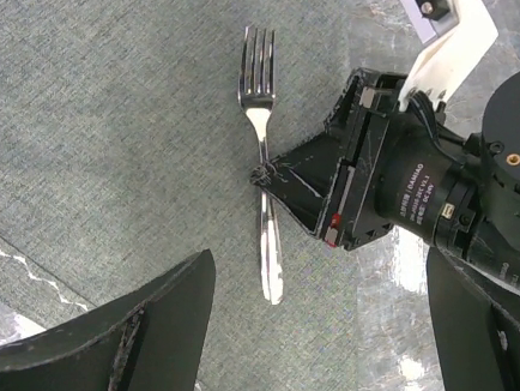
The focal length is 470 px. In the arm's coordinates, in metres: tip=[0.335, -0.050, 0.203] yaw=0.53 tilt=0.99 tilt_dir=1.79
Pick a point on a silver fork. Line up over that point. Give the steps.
Silver fork: pixel (258, 67)
Spot straight below the gripper: (207, 239)
Offset right in the image ≈ 0.034 m
Offset up in the image ≈ 0.123 m
Image right, in the arm's axes = (cos(yaw), sin(yaw)) = (cos(0.53), sin(0.53)) = (0.863, 0.506)
Image up, in the arm's axes = (-sin(yaw), cos(yaw)) = (-0.506, 0.863)
Move = offset right × image right + offset up × image up = 0.034 × (0.863, 0.506) + 0.123 × (-0.506, 0.863) = (-0.033, 0.123) m
New position = tip + move = (0.335, -0.050) + (-0.033, 0.123) = (0.302, 0.073) m
Distance to move = √((-0.033)² + 0.123²) = 0.127 m
Lined up before the move (within 0.02 m)? 0.127 ≥ 0.02, so no
